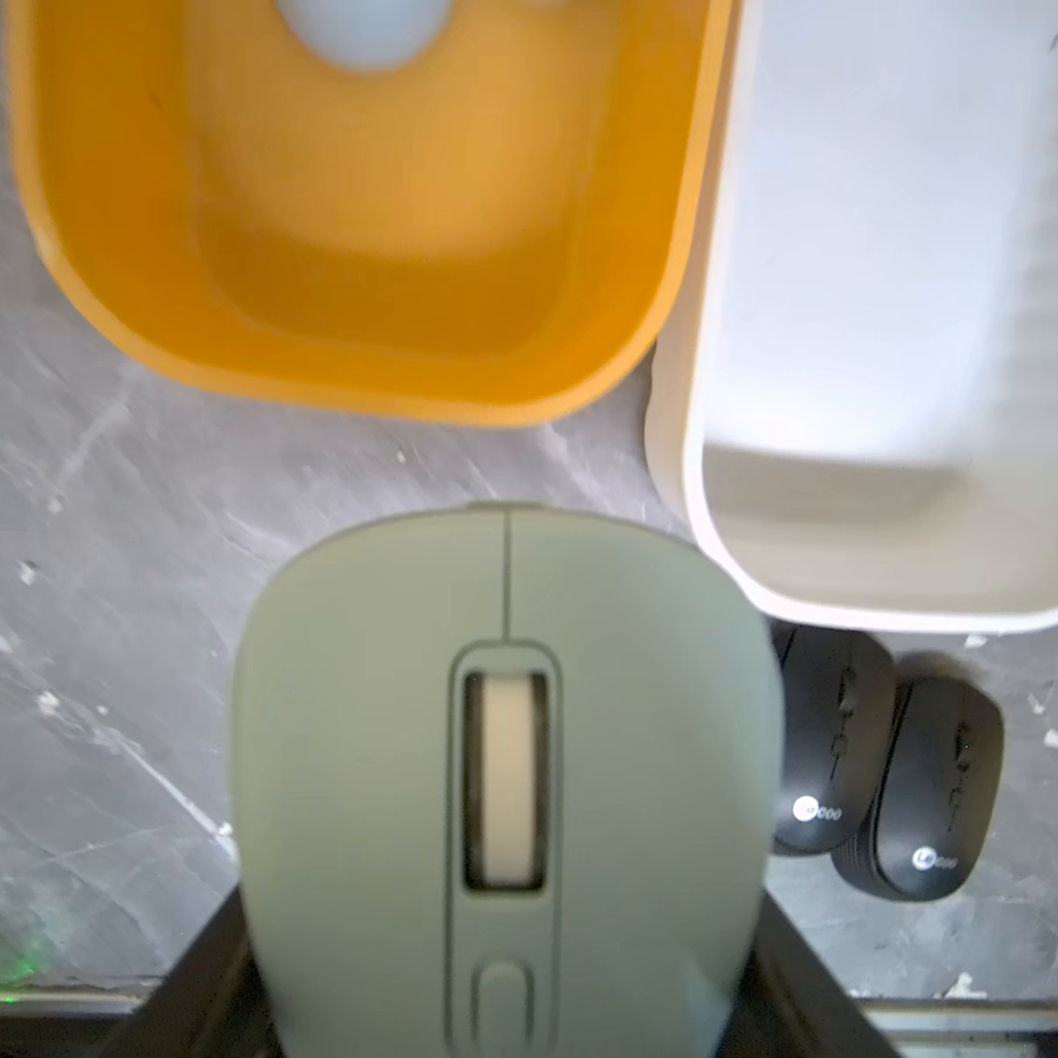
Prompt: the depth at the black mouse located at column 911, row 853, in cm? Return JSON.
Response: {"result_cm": 24.3}

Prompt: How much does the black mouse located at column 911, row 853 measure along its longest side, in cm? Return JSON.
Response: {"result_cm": 9.0}

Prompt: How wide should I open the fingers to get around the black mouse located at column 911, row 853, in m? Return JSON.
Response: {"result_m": 0.050}

